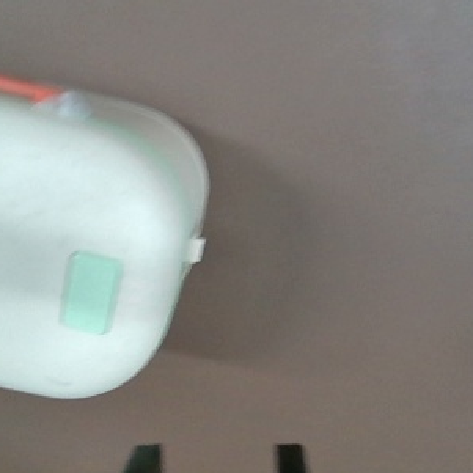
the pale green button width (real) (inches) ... 1.0
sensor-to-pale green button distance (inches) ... 12.6
